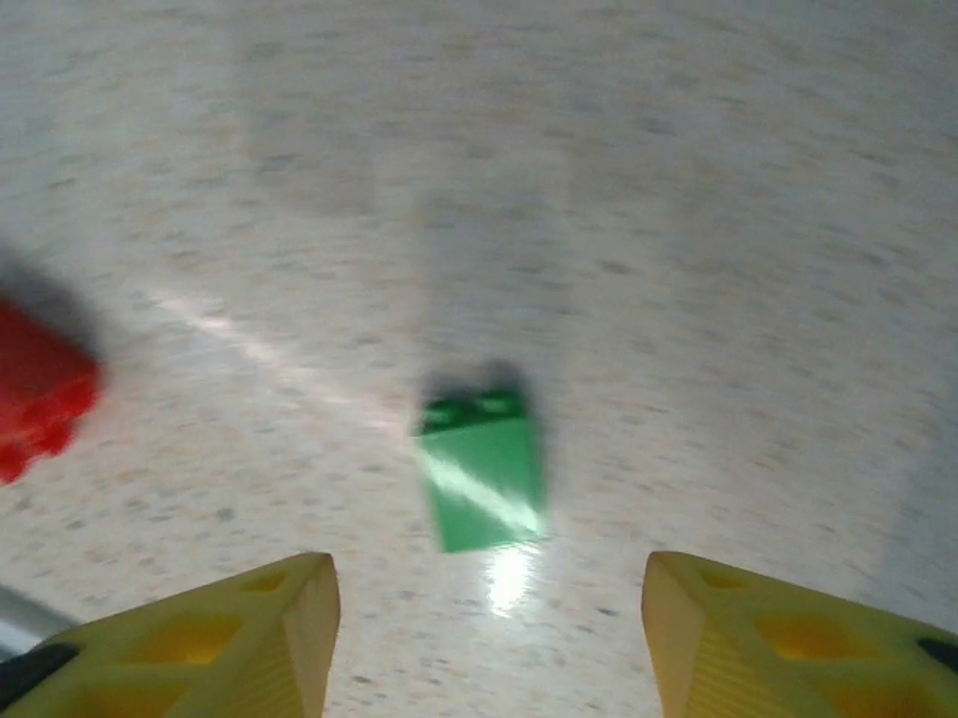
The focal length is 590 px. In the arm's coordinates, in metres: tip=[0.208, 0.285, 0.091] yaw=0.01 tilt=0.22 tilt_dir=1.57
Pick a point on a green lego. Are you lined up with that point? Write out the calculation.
Green lego: pixel (482, 471)
Where the gripper would land: (487, 437)
Offset right in the image ~ -0.001 m
Offset up in the image ~ -0.010 m
Image right, in the arm's axes = (cos(yaw), sin(yaw)) = (cos(0.01), sin(0.01)) = (1.000, 0.010)
Image up, in the arm's axes = (-sin(yaw), cos(yaw)) = (-0.010, 1.000)
Move = offset right * image right + offset up * image up = -0.001 * (1.000, 0.010) + (-0.010) * (-0.010, 1.000) = (-0.001, -0.010) m
New position = tip + move = (0.208, 0.285) + (-0.001, -0.010) = (0.207, 0.275) m
Length of the move = sqrt((-0.001)**2 + (-0.010)**2) = 0.010 m
Lined up (within 0.02 m)? 0.010 < 0.02, so yes
